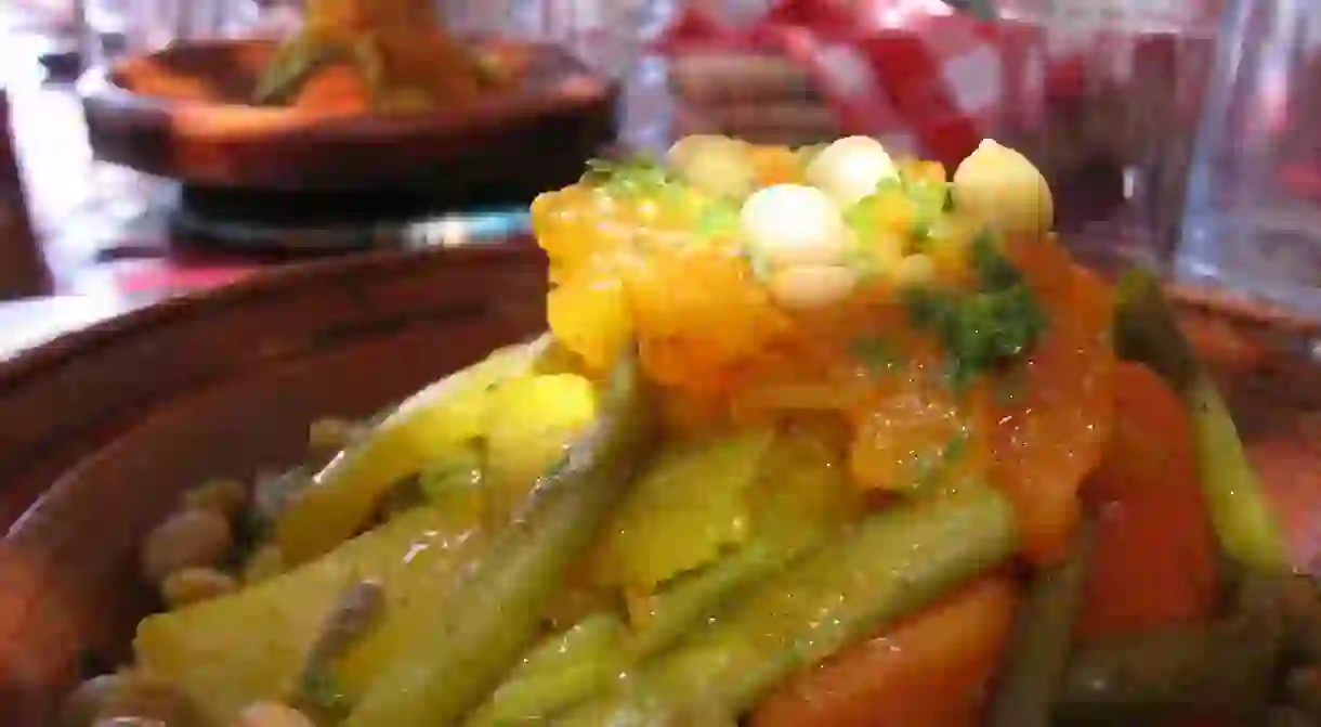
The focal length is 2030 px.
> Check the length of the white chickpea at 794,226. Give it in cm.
About 1.2 centimetres, I think.
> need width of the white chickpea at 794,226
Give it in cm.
roughly 0.8 centimetres
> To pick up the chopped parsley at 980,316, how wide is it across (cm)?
1.3 centimetres, roughly.
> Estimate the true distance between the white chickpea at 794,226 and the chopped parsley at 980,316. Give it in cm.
Looks like 2.1 centimetres.
